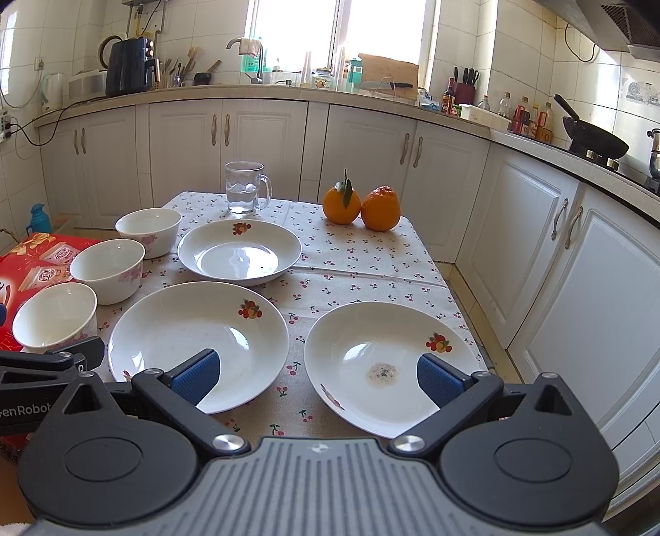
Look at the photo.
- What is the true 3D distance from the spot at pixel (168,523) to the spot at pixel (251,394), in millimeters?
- ~214 millimeters
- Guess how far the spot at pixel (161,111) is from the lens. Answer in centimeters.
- It's about 109.5 centimeters away.
